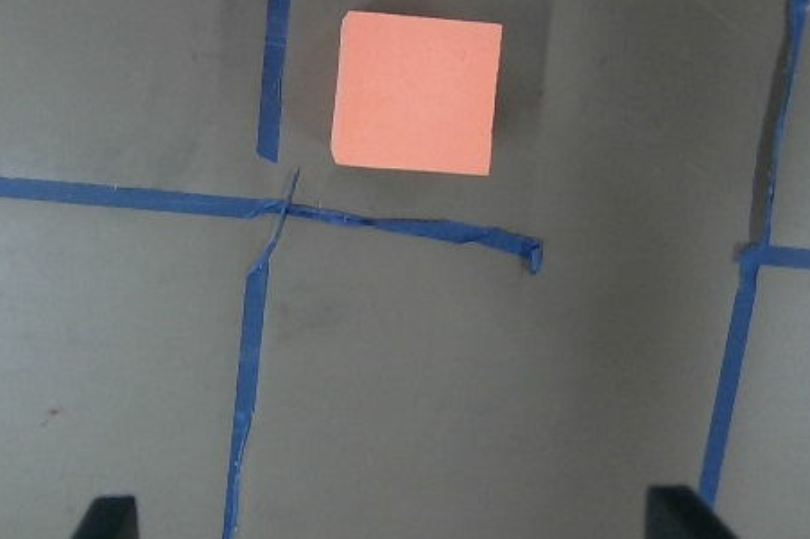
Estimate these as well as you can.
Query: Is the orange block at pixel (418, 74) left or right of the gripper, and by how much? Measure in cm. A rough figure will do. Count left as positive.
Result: -2
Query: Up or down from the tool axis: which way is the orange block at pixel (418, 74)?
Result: up
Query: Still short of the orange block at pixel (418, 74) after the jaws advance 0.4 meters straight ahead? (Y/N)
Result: N
